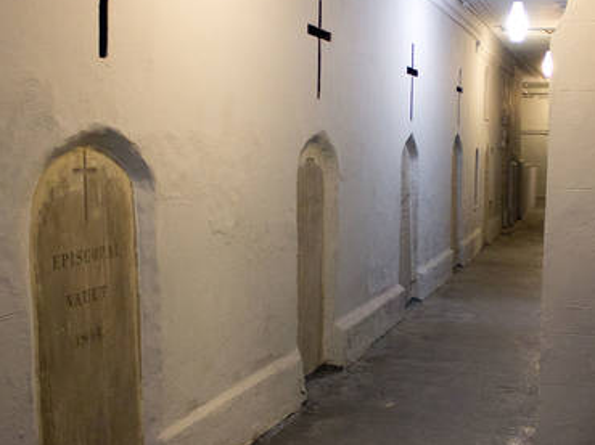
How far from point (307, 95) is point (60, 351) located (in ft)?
11.0

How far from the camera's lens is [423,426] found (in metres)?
6.20

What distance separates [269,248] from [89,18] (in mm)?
2515

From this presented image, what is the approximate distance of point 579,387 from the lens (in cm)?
529

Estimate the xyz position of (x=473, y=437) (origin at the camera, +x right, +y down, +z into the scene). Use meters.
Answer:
(1.27, 1.55, 5.98)

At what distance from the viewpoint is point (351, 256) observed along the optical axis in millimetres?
7934

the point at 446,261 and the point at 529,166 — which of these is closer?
the point at 446,261

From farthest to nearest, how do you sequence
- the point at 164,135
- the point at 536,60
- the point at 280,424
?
the point at 536,60 → the point at 280,424 → the point at 164,135

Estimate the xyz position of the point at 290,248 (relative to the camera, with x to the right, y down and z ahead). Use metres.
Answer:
(-0.06, 0.20, 6.38)

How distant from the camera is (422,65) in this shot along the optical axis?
10543 mm

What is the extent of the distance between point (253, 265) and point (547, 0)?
28.6 feet

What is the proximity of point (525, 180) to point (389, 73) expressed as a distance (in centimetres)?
1468

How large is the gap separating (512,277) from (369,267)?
17.3 ft

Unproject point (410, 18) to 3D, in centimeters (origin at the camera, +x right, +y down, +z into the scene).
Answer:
(134, -242, 984)

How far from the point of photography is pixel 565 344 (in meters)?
5.31

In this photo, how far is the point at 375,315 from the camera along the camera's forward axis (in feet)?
28.1

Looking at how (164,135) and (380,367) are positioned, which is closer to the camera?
(164,135)

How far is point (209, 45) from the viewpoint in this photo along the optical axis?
199 inches

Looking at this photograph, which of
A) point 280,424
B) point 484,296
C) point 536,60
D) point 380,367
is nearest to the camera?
point 280,424

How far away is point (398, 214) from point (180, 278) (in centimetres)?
514

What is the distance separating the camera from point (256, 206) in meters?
5.80

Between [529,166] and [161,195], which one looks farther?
[529,166]

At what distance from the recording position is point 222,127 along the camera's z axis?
17.3ft
